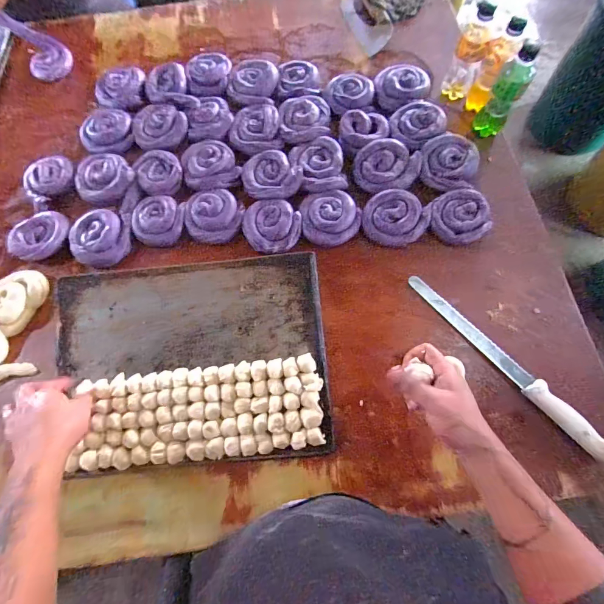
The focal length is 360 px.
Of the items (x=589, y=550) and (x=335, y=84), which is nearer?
(x=589, y=550)

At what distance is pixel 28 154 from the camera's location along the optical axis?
0.792 m

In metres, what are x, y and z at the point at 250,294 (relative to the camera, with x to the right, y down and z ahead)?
(-0.098, -0.013, 0.676)

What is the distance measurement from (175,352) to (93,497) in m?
0.249

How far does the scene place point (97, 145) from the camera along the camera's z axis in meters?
0.748

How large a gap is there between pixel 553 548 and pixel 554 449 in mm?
243

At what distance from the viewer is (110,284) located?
0.643 metres

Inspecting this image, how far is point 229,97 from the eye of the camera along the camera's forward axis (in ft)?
2.544

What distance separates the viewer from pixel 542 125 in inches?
72.53

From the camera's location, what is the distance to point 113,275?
2.129ft

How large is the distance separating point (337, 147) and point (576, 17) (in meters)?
2.079

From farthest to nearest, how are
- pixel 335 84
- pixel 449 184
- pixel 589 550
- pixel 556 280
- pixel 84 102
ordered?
pixel 84 102
pixel 335 84
pixel 449 184
pixel 556 280
pixel 589 550

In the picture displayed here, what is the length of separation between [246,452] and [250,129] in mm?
623

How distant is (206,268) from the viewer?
0.676m

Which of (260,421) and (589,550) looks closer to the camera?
(589,550)

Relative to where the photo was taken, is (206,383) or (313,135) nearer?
(206,383)

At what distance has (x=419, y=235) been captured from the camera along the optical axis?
0.659 meters

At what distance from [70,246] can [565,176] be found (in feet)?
7.218

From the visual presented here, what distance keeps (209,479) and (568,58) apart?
220.9cm

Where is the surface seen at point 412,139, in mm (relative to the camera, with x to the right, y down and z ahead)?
(219, -321, 704)

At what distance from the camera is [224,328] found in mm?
676

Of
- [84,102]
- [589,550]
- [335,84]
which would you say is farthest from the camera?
[84,102]

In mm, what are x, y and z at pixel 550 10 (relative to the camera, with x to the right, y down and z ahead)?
(1427, -1675, 2038)
